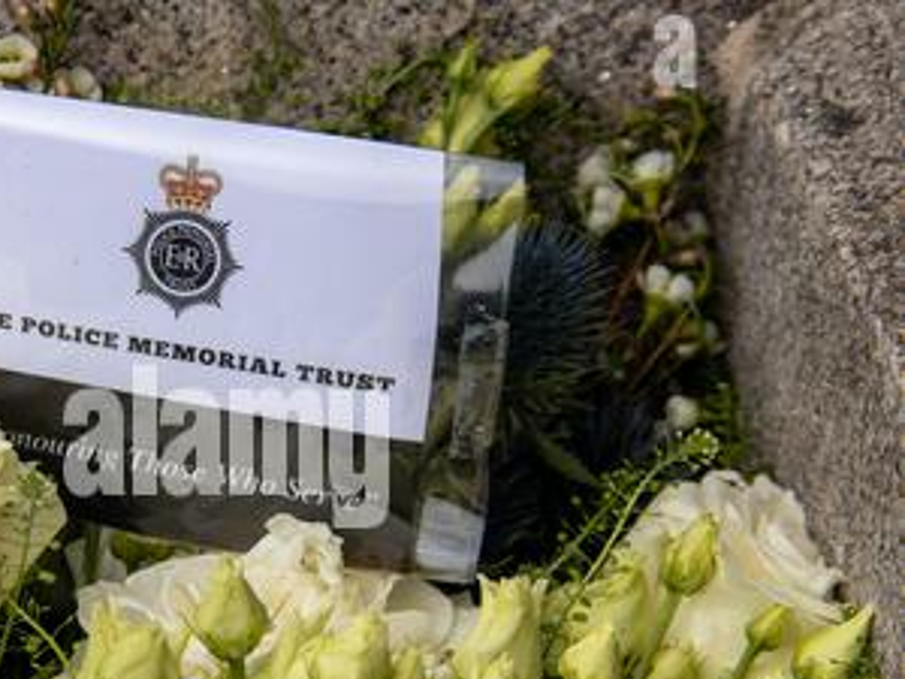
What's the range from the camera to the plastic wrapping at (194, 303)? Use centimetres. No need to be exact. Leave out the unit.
53
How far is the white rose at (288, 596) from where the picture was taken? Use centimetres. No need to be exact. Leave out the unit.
50
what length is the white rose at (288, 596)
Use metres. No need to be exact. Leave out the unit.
0.07
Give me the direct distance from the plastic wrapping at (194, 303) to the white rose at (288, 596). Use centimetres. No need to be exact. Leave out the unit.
6
